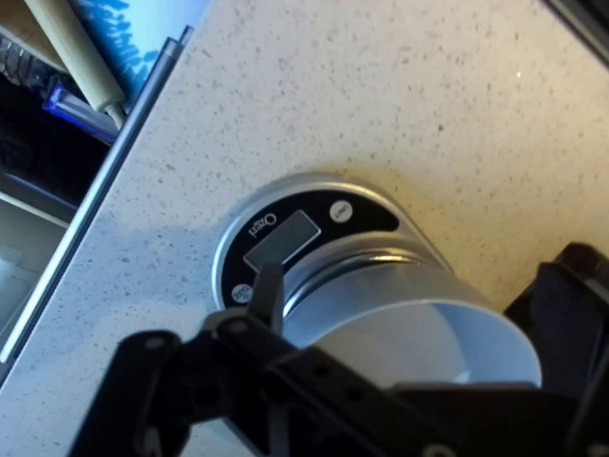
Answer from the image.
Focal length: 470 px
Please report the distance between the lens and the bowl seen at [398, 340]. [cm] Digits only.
34.2
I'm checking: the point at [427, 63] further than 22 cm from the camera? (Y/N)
Y
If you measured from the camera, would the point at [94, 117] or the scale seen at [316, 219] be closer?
scale seen at [316, 219]
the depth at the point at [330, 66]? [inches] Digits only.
11.3
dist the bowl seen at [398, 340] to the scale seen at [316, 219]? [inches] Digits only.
4.4
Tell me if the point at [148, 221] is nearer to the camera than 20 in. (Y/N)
Y
